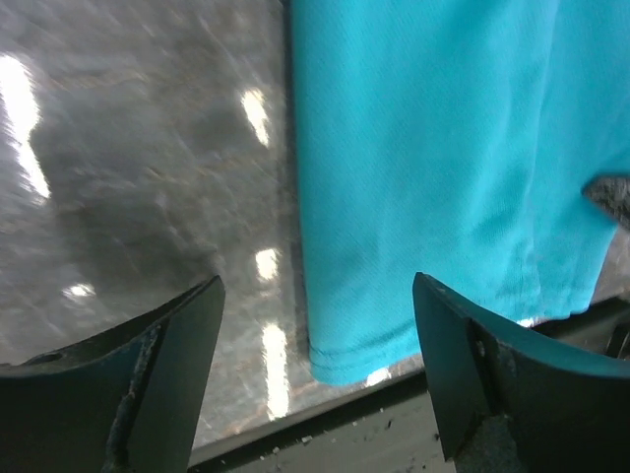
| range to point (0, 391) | 0.047 m |
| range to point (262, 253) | 0.156 m |
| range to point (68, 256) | 0.126 m |
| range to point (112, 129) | 0.118 m |
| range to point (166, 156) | 0.127 m |
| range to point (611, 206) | 0.209 m |
